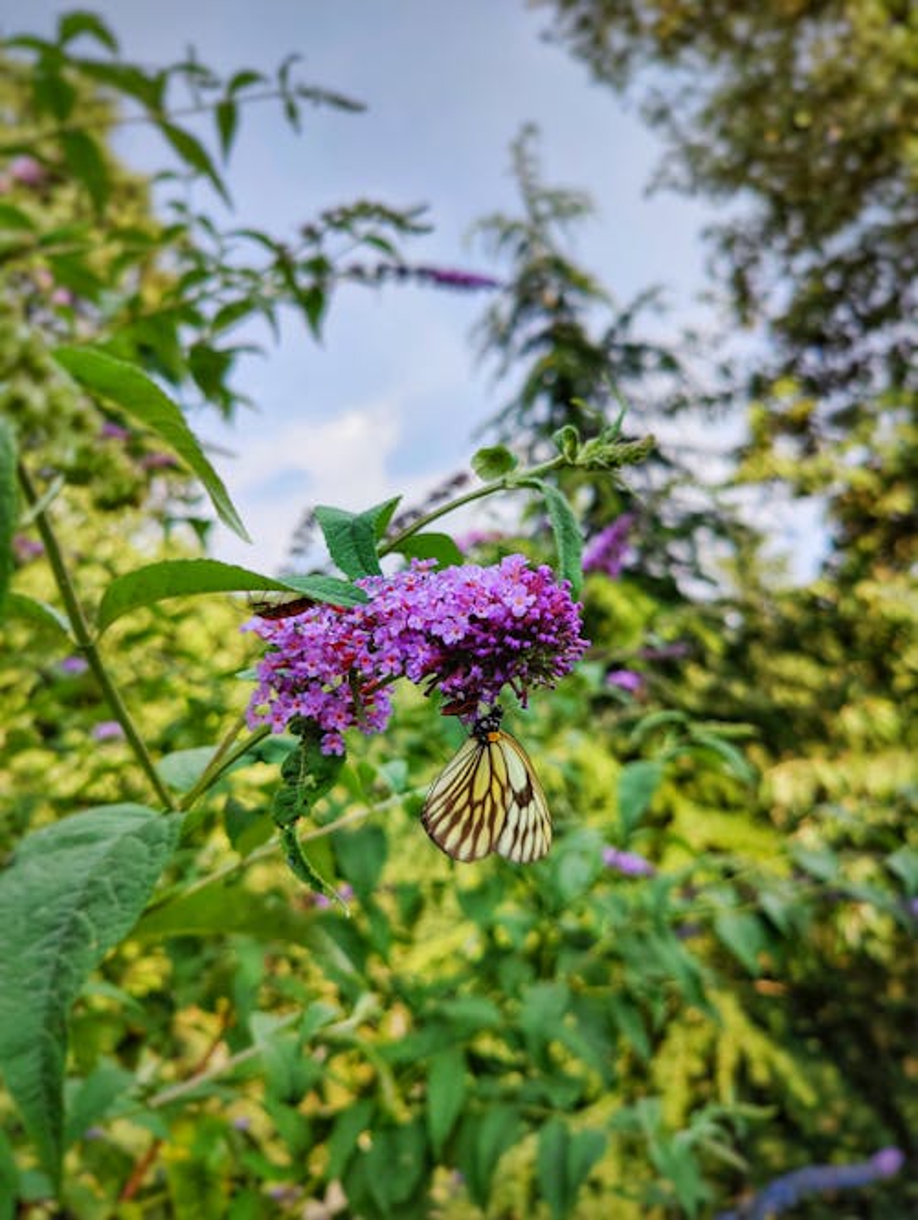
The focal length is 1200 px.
Operator: What's the range from the camera to the butterfly at (489, 800)? (in centimeters) Answer in JSON.
Robot: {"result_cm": 39.6}
Operator: I'm checking: the green leaf at (206, 582) further than 70 cm from the camera? Answer in JSON.
Robot: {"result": false}
Operator: Depth reading at point (412, 595)? (in centimeters) Answer in JSON.
Robot: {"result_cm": 32.6}
Operator: how far is the green leaf at (206, 582) from point (10, 954) in real life
(in centimeters) Answer in JSON.
Robot: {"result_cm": 10.3}
